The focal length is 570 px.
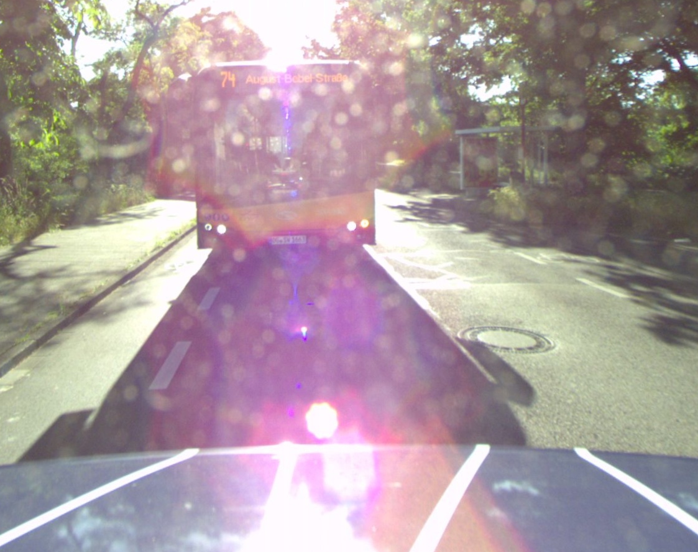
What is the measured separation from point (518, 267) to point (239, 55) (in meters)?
43.0

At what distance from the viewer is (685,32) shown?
748 inches

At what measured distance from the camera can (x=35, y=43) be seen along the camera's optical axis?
23.0 feet

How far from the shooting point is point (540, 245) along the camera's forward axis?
11.2 metres

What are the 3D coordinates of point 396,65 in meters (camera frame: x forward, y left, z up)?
(29.22, -2.50, 11.23)

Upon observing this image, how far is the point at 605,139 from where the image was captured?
2975cm

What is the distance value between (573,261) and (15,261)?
890 centimetres

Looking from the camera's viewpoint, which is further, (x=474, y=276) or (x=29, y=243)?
(x=29, y=243)

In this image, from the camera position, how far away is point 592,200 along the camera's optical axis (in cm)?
1257

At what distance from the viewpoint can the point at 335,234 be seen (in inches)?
317

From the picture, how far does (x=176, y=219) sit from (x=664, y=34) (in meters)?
17.5

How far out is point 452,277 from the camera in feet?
26.6

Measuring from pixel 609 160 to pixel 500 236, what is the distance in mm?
23009

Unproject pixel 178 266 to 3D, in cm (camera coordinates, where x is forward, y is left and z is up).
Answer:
(884, 273, 17)

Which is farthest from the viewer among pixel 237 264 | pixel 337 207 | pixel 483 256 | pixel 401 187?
pixel 401 187

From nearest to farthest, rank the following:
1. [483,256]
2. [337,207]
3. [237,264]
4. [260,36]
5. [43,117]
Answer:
[337,207] < [237,264] < [483,256] < [43,117] < [260,36]

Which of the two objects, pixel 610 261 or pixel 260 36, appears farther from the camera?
pixel 260 36

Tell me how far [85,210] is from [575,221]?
1150cm

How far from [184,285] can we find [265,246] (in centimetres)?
120

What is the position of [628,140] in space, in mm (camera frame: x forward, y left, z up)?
(31314, -14854, 7436)

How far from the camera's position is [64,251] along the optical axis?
9508mm

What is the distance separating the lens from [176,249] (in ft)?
34.0
